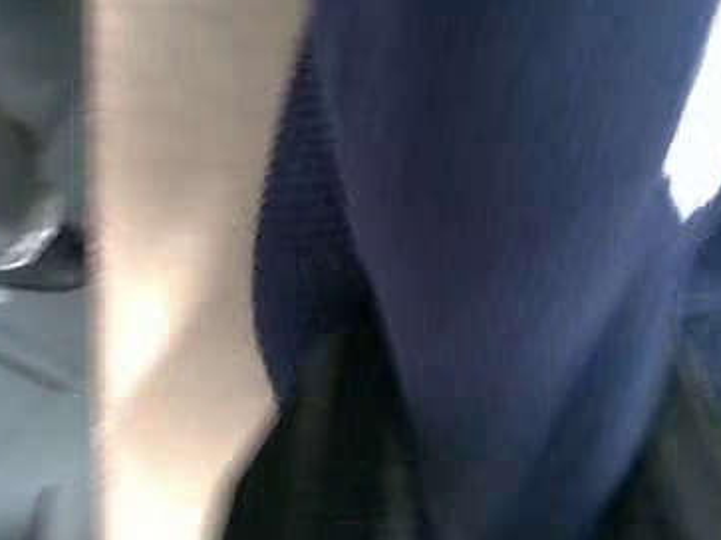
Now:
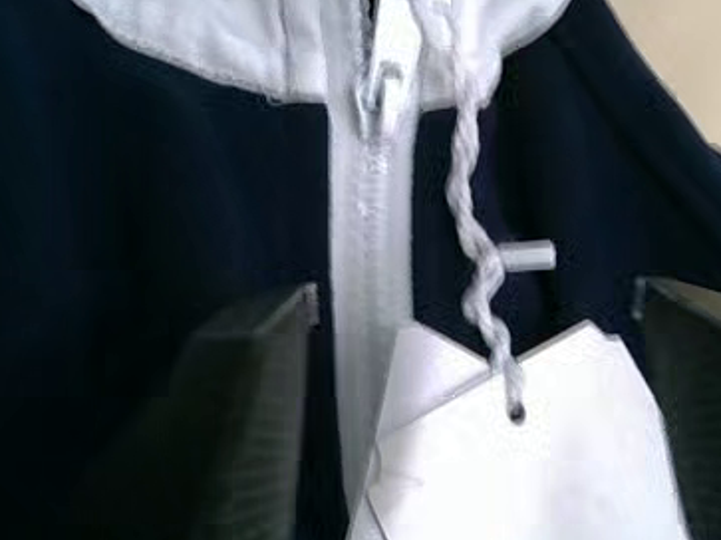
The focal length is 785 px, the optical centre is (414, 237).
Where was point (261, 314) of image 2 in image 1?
on the gripper
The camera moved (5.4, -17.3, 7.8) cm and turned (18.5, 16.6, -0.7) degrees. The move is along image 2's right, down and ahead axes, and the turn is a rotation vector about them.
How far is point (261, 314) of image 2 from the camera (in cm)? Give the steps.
Same point in image 1: it moves with the camera, so can't triangulate
Estimated depth ~ 9.4 cm
